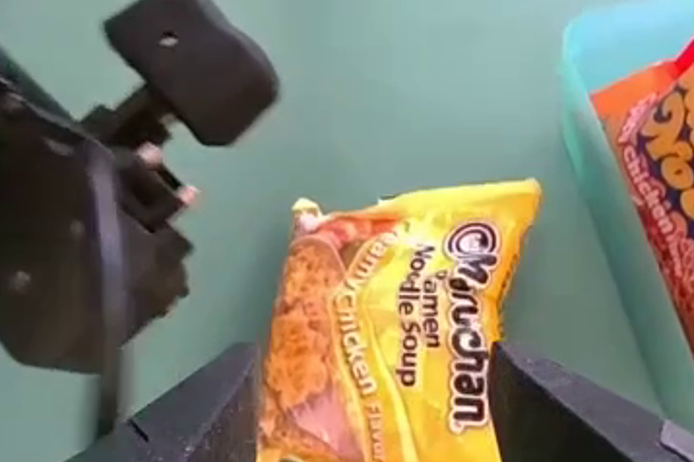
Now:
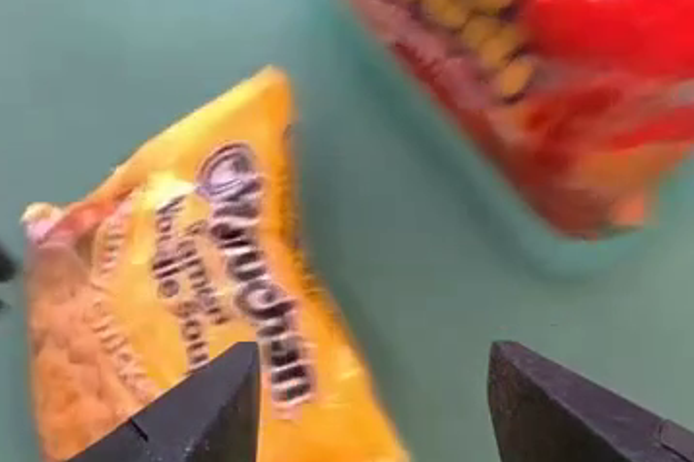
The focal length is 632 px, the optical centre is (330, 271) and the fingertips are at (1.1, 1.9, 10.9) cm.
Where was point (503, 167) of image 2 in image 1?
[686, 329]
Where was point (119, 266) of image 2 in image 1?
[371, 278]
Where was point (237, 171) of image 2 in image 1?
[480, 245]
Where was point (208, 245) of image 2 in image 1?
[445, 290]
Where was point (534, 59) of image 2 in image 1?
out of view
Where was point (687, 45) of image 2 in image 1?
out of view
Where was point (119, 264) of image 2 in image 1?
[371, 277]
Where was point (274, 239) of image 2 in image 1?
[490, 304]
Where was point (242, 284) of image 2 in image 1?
[458, 326]
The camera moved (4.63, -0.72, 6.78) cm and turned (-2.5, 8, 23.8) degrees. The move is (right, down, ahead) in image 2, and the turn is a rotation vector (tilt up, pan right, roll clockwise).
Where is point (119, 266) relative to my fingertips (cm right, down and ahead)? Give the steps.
Match in image 1: (371, 278)
Lens distortion: small
Without the rotation = (371, 278) rotated by (2.5, -8, -23.8) degrees = (279, 252)
Parallax in x = 279 - 119 = 160 px
Pixels from centre = 279 - 330 = -51 px
Depth = (focal length · move right - pixels from centre · move ahead) / parallax = (632 · 4.63 - (-51) · 6.78) / 160 = (2926.16 - (-345.78)) / 160 = 3271.94 / 160 = 20.4 cm
Right of the camera = (x - centre x) · depth / focal length = (119 - 330) · 20.4 / 632 = -6.8 cm
Down from the camera = (y - centre y) · depth / focal length = (266 - 271) · 20.4 / 632 = -0.2 cm
Offset = (right, down, depth) - fingertips = (-6.8, -0.2, 20.4) - (1.1, 1.9, 10.9) = (-7.9, -2.1, 9.5) cm
Between the fingers? no
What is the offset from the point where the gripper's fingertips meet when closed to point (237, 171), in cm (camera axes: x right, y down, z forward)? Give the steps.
Match in image 1: (480, 245)
Lens distortion: small
Without the rotation = (480, 245) rotated by (2.5, -8, -23.8) degrees = (364, 179)
Parallax in x = 364 - 237 = 127 px
Pixels from centre = 364 - 330 = 34 px
Depth = (focal length · move right - pixels from centre · move ahead) / parallax = (632 · 4.63 - 34 · 6.78) / 127 = (2926.16 - 230.52) / 127 = 2695.64 / 127 = 21.2 cm
Right of the camera = (x - centre x) · depth / focal length = (237 - 330) · 21.2 / 632 = -3.1 cm
Down from the camera = (y - centre y) · depth / focal length = (171 - 271) · 21.2 / 632 = -3.4 cm
Offset = (right, down, depth) - fingertips = (-3.1, -3.4, 21.2) - (1.1, 1.9, 10.9) = (-4.2, -5.3, 10.3) cm
Between the fingers? no
